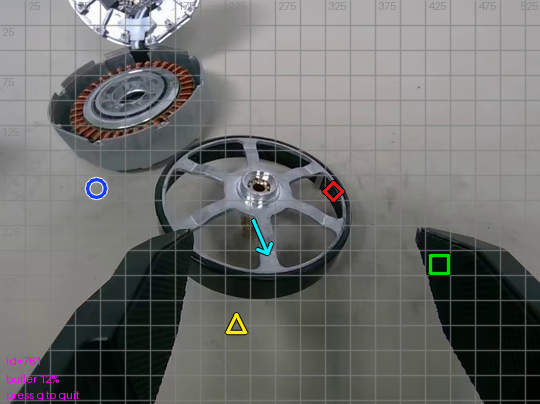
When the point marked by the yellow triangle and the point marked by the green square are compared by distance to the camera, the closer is the point marked by the green square.
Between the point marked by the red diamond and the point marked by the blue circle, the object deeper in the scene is the point marked by the blue circle.
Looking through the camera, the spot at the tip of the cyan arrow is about 0.126 meters away.
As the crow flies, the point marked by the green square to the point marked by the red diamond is 0.076 meters.
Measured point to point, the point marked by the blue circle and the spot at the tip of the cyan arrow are 0.124 meters apart.
